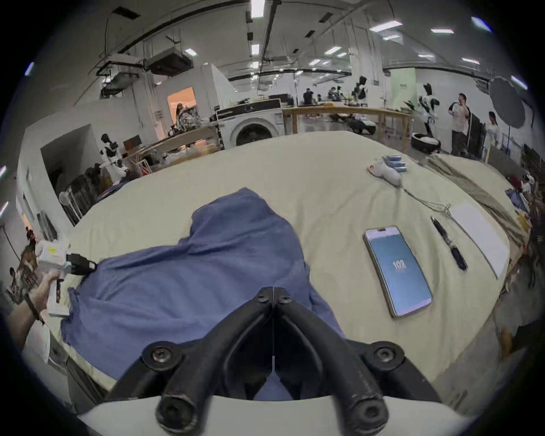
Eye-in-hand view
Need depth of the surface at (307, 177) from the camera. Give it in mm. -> Looks like 449 mm.
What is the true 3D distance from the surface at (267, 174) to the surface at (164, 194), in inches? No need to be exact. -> 17 in
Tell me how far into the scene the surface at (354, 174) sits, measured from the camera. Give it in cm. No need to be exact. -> The depth is 42 cm.
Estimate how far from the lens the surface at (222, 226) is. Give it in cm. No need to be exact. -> 31 cm, roughly.
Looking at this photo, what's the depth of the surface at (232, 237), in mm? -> Estimated at 283 mm.
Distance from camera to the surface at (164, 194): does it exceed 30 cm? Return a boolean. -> True
